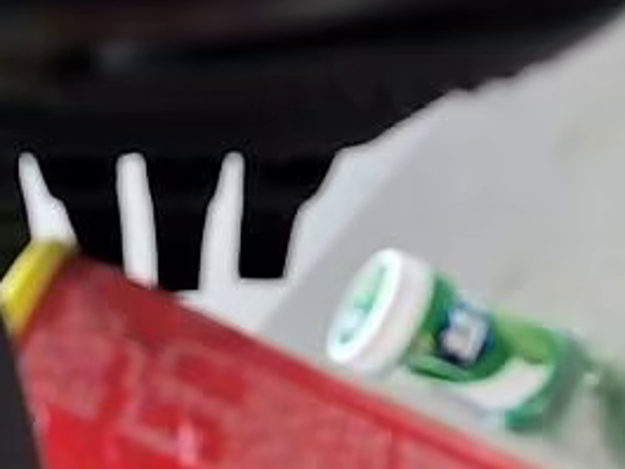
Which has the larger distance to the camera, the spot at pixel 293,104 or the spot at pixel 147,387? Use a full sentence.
Between the spot at pixel 293,104 and the spot at pixel 147,387, the more distant from the lens is the spot at pixel 147,387.
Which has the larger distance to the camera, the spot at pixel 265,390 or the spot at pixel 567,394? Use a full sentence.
Between the spot at pixel 265,390 and the spot at pixel 567,394, the more distant from the lens is the spot at pixel 567,394.
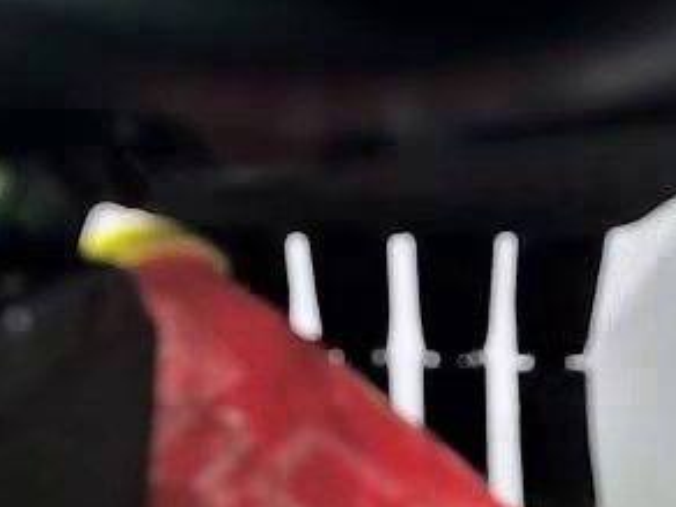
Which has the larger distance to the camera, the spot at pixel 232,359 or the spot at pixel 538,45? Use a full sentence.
Between the spot at pixel 232,359 and the spot at pixel 538,45, the more distant from the lens is the spot at pixel 232,359.
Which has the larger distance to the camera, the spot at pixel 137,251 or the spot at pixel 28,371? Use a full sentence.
Between the spot at pixel 137,251 and the spot at pixel 28,371, the more distant from the lens is the spot at pixel 137,251.
